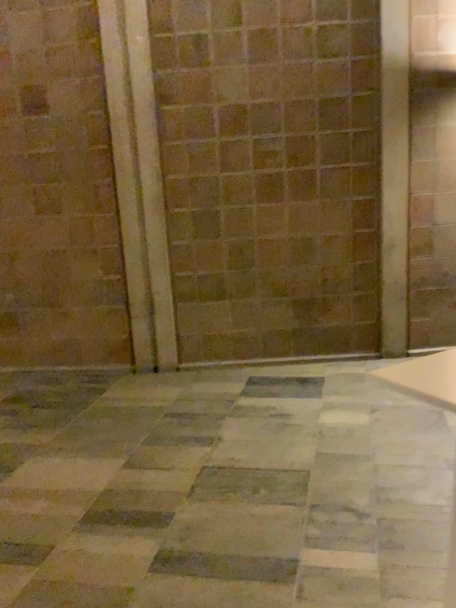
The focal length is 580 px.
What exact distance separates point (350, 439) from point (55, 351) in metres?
2.71

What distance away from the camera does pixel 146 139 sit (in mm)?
4478

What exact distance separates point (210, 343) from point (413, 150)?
2.22 m

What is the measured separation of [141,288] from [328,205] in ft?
5.34

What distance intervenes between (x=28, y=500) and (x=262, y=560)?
1295 millimetres

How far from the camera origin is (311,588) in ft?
7.12

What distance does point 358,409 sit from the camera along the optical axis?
384 cm

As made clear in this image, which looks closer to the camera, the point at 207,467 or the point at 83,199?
the point at 207,467

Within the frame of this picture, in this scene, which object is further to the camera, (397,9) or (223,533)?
(397,9)

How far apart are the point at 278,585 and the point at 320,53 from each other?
3681mm

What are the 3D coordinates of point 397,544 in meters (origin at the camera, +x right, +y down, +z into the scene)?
(0.69, 0.98, 2.38)

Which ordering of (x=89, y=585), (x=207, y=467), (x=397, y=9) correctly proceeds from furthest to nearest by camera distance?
(x=397, y=9) > (x=207, y=467) > (x=89, y=585)

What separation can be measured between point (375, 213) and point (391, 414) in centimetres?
168

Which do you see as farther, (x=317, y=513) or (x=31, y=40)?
(x=31, y=40)

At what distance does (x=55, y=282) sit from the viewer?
482 centimetres

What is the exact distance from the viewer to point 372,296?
4743 mm

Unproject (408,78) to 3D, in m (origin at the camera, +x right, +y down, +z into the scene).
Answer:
(1.36, -1.70, 4.44)

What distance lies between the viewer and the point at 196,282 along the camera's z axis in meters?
4.73

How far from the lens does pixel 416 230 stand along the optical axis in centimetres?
466

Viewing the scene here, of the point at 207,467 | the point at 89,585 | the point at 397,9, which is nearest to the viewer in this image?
the point at 89,585

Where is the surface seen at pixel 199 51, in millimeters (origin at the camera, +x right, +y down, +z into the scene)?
(-215, -1879, 4379)

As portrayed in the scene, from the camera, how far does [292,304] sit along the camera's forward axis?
4762 millimetres

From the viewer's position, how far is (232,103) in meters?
4.45
